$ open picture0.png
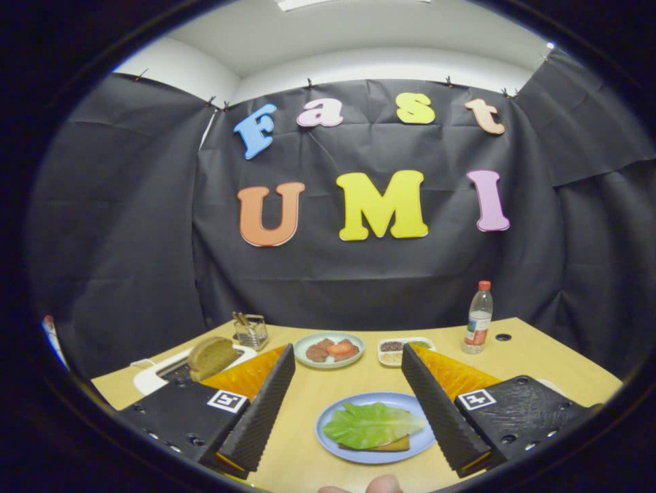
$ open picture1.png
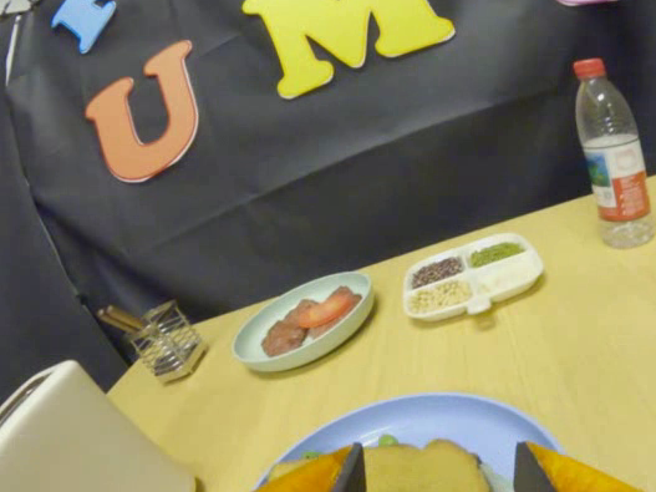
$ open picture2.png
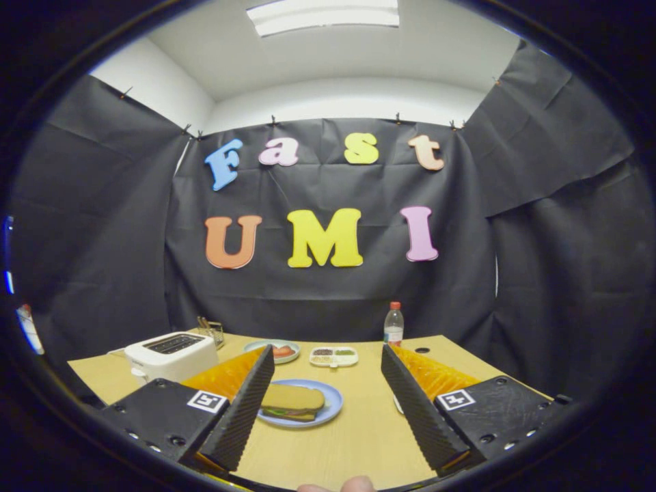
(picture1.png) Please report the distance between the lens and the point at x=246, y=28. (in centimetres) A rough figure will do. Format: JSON {"estimate_cm": 72}
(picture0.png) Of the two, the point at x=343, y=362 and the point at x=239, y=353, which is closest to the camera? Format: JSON {"estimate": "point at x=239, y=353"}
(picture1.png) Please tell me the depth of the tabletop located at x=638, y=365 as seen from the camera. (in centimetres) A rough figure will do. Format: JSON {"estimate_cm": 19}
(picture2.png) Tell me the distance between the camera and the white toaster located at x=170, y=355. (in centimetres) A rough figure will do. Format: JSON {"estimate_cm": 28}
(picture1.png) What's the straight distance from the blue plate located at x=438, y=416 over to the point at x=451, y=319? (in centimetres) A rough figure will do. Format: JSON {"estimate_cm": 18}
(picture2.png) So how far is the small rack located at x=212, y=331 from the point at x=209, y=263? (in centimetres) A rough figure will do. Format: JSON {"estimate_cm": 50}
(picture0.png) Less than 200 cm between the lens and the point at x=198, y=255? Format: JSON {"estimate": true}
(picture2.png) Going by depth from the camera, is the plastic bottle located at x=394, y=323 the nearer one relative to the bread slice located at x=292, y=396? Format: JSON {"estimate": false}
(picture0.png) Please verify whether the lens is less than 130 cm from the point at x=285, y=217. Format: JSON {"estimate": true}
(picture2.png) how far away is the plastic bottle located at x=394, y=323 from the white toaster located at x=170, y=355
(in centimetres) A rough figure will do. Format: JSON {"estimate_cm": 61}
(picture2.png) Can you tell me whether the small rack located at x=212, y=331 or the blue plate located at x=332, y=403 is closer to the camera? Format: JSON {"estimate": "blue plate"}
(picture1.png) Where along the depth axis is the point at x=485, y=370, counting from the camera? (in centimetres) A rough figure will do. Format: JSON {"estimate_cm": 28}
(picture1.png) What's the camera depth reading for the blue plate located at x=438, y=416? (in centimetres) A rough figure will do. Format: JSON {"estimate_cm": 23}
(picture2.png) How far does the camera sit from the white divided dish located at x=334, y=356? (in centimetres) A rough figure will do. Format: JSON {"estimate_cm": 66}
